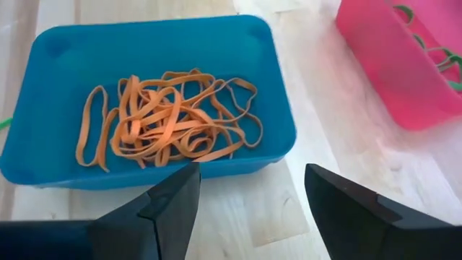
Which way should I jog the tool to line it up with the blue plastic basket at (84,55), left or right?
left
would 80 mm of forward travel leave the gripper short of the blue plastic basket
yes
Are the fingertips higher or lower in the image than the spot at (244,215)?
higher
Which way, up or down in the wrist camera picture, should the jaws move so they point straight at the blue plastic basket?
up
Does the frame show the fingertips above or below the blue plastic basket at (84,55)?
below
